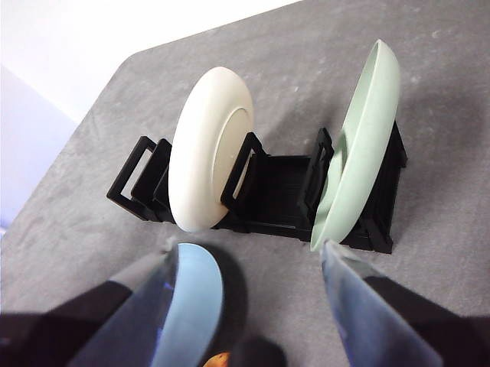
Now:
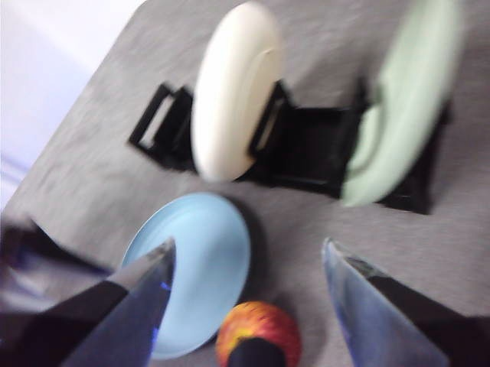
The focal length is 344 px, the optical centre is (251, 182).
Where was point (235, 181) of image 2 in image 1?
[211, 229]
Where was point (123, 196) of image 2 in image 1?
[103, 248]
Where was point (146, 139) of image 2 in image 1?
[127, 191]
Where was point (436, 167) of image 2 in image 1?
[395, 208]
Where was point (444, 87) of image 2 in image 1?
[383, 140]
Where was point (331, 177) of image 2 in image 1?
[301, 221]
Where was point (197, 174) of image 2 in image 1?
[174, 224]
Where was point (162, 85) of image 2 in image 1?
[141, 139]
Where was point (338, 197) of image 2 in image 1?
[307, 240]
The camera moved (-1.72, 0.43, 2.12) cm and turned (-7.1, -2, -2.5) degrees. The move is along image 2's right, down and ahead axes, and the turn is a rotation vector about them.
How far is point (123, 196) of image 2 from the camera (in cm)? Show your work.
Same point in image 1: (103, 248)
Lens distortion: small
With the camera's turn undone = (103, 248) rotated by (7.1, 2, 2.5) degrees = (117, 198)
Parallax in x = 117 - 123 = -6 px, too small to triangulate
Depth by eye ≈ 58.5 cm
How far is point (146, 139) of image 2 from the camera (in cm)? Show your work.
Same point in image 1: (127, 191)
Lens distortion: small
With the camera's turn undone = (127, 191) rotated by (7.1, 2, 2.5) degrees = (140, 143)
Parallax in x = 140 - 146 = -6 px, too small to triangulate
Depth by eye ≈ 64.0 cm
